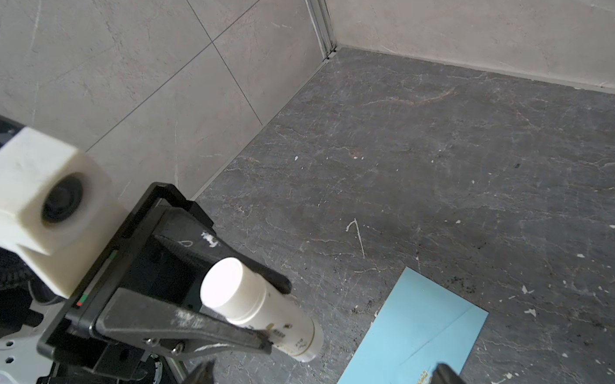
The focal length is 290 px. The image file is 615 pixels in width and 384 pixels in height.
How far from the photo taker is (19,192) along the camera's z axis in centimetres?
10.4

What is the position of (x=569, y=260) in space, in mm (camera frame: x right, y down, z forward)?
(314, 77, 328)

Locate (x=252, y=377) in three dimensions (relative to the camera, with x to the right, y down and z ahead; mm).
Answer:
(-76, 240, 396)

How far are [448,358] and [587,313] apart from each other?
0.155 m

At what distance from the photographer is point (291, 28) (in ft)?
2.526

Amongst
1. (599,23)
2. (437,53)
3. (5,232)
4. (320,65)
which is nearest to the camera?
(5,232)

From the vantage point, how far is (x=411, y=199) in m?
0.456

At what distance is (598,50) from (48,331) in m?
0.688

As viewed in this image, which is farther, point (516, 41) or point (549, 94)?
point (516, 41)

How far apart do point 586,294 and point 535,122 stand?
0.257 m

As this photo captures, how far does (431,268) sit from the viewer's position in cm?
38.5

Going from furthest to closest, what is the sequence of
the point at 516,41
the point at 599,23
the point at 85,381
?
the point at 516,41
the point at 599,23
the point at 85,381

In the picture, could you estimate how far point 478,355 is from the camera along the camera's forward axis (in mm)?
312

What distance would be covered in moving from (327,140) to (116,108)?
1.338 feet

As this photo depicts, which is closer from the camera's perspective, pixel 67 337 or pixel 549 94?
pixel 67 337

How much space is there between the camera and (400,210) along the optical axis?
45.3 cm

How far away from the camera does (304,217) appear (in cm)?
51.9

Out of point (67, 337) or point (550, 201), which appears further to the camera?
point (550, 201)

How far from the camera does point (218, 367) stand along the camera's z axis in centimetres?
42.3

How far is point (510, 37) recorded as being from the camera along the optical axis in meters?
0.507

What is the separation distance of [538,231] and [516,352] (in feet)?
0.486

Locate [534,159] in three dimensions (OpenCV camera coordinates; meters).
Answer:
(0.334, -0.044, 0.414)

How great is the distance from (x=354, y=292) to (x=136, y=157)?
0.525m
